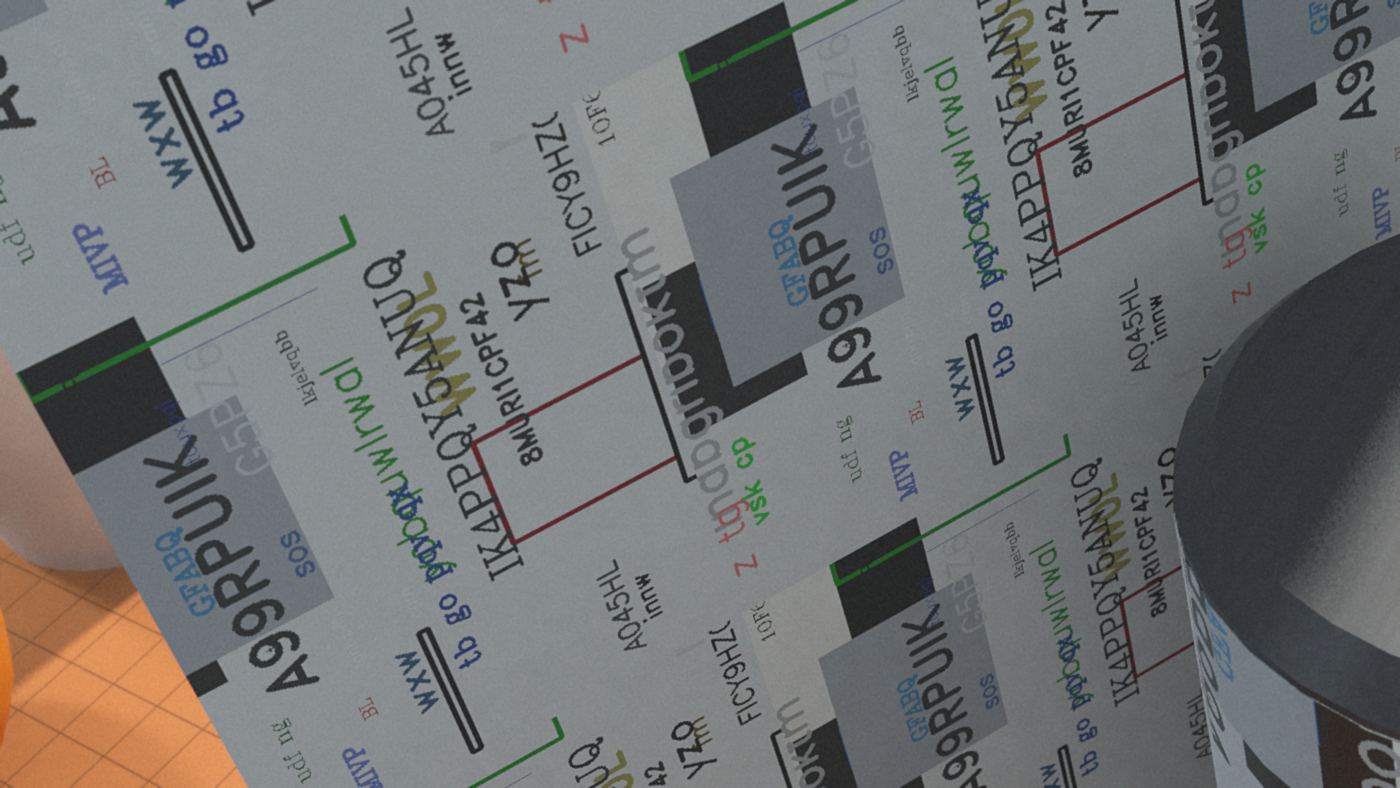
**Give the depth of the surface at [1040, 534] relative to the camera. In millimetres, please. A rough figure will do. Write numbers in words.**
two hundred thirty-nine millimetres

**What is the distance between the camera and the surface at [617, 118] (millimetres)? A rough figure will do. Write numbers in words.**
one hundred ninety-one millimetres

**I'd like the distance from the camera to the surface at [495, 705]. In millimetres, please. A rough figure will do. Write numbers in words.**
two hundred sixteen millimetres

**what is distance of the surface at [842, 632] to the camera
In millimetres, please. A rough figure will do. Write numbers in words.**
two hundred thirty-three millimetres

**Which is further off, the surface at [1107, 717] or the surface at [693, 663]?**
the surface at [1107, 717]

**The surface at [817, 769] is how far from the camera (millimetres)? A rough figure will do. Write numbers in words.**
two hundred forty-one millimetres

